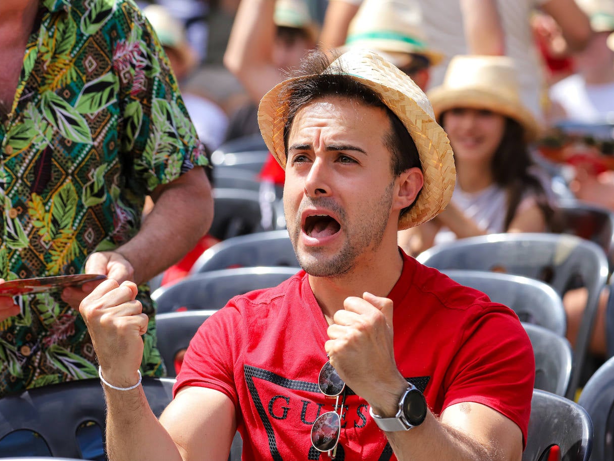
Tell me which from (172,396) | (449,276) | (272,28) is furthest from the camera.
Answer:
(272,28)

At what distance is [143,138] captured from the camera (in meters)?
4.45

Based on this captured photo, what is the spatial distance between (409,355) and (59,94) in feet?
3.96

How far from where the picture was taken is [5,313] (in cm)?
397

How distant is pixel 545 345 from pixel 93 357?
1.34 meters

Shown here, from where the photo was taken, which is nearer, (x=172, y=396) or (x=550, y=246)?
(x=172, y=396)

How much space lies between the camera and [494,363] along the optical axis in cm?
355

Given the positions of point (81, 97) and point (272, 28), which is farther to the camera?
point (272, 28)

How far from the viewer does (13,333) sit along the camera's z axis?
4250 mm

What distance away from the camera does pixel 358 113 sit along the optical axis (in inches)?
152

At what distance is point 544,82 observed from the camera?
11212mm

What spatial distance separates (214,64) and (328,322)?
13.5 m

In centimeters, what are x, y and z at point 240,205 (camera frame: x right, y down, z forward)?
(-36, -13, 899)

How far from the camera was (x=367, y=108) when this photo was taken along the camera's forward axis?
153 inches

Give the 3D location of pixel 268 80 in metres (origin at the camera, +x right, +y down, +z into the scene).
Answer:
(-0.23, -0.89, 9.84)

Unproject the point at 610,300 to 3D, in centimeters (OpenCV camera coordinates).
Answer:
(112, 26, 611)

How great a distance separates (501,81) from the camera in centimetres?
834

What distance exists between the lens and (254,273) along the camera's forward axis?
6168mm

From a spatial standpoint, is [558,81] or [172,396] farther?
[558,81]

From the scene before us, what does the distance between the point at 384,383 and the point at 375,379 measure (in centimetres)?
2

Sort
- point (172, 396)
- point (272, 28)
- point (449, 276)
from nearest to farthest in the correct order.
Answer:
point (172, 396) < point (449, 276) < point (272, 28)

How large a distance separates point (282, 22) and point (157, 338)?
870 cm

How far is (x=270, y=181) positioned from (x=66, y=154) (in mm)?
5045
